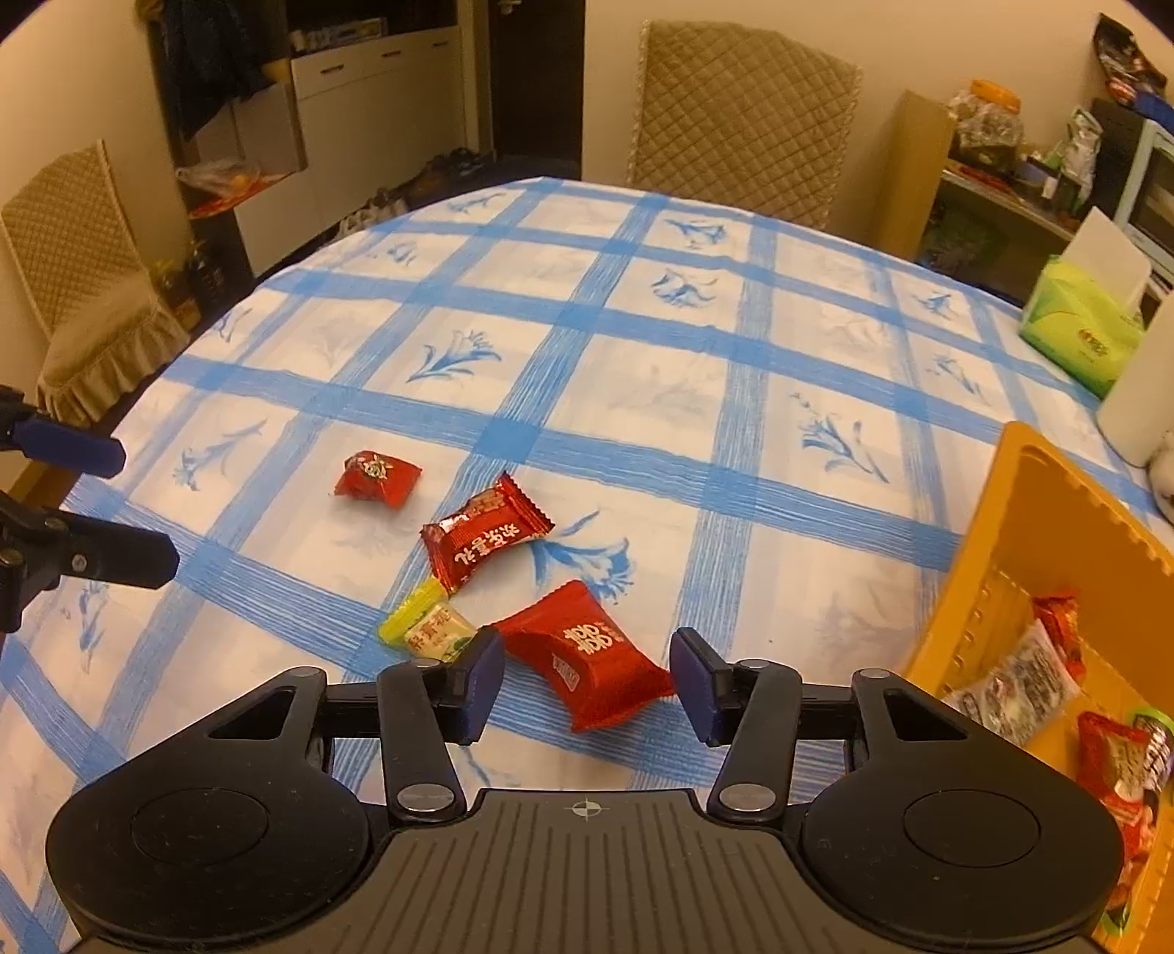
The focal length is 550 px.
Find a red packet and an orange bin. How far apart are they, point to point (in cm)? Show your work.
Red packet: pixel (587, 652), depth ≈ 17.4 cm
Orange bin: pixel (1028, 529), depth ≈ 20.7 cm
Difference in the image plane ≈ 22.2 cm
Depth difference = 20.7 − 17.4 = 3.3 cm
Total distance = √(difference in the image plane² + depth difference²) = √(22.2² + 3.3²) = 22.4 cm
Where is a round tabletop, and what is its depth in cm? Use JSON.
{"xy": [734, 410], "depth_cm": 29.0}
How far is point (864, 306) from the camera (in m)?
0.378
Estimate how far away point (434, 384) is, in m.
0.299
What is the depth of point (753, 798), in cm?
5.7
